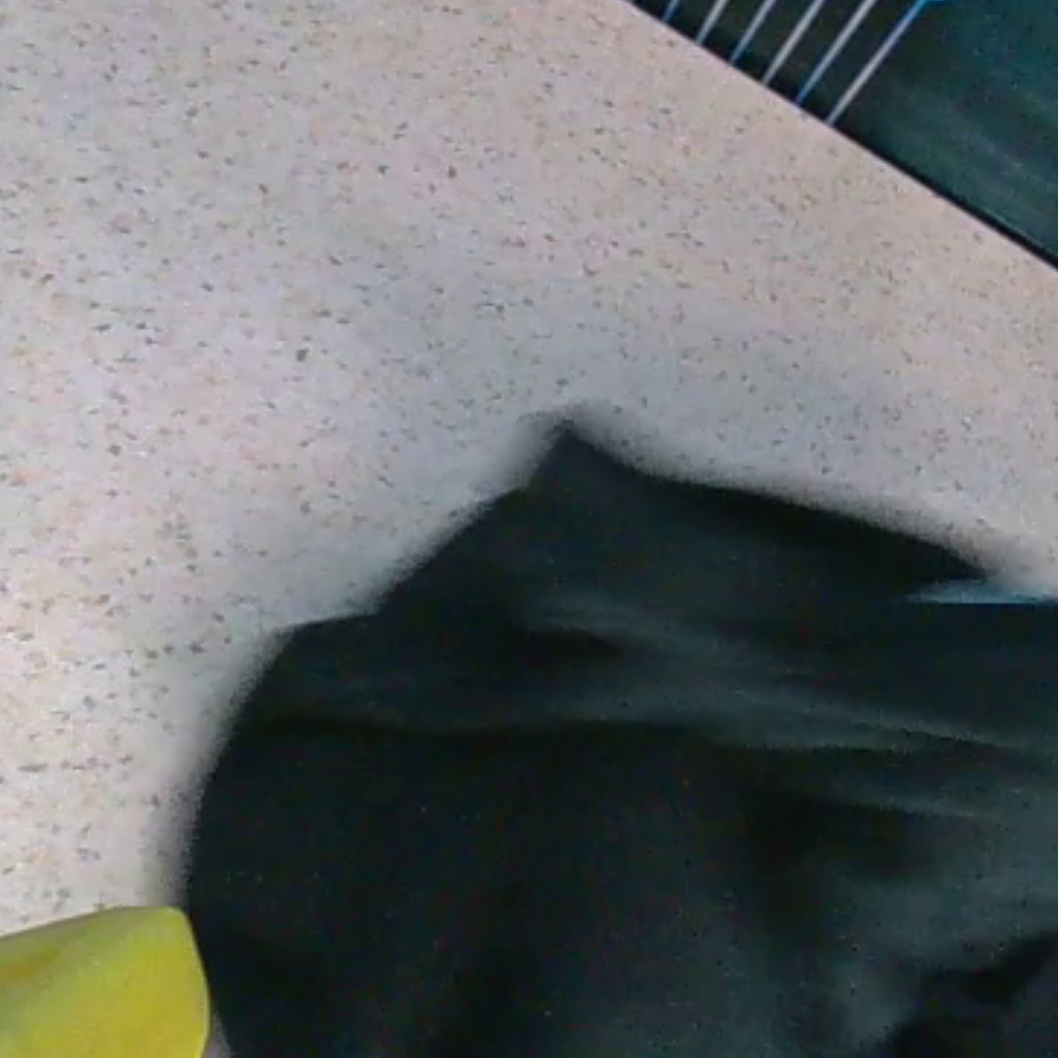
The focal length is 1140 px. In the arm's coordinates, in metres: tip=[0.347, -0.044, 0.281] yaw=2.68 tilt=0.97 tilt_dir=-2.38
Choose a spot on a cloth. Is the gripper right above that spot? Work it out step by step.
Cloth: at (677, 864)
Where the gripper would land: (319, 1018)
Gap right in the image ≈ 0.070 m
Gap up in the image ≈ 0.034 m
Image right, in the arm's axes = (cos(yaw), sin(yaw)) = (cos(2.68), sin(2.68)) = (-0.895, 0.445)
Image up, in the arm's axes = (-sin(yaw), cos(yaw)) = (-0.445, -0.895)
Move = gap right · image right + gap up · image up = 0.070 · (-0.895, 0.445) + 0.034 · (-0.445, -0.895) = (-0.078, 0.001) m
New position = tip + move = (0.347, -0.044) + (-0.078, 0.001) = (0.269, -0.043) m
Distance to move = √((-0.078)² + 0.001²) = 0.078 m
Lined up (within 0.02 m)? 0.078 ≥ 0.02, so no
